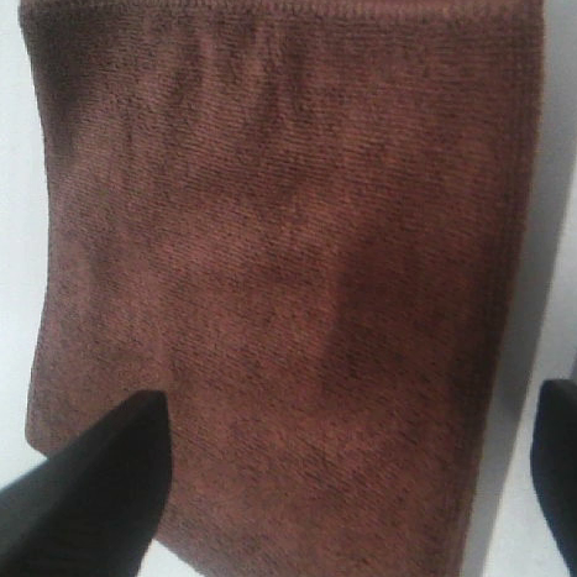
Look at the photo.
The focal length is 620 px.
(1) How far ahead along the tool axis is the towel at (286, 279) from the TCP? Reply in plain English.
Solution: The towel is 0.047m ahead.
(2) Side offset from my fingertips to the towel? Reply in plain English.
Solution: About 0.015m left, I think.
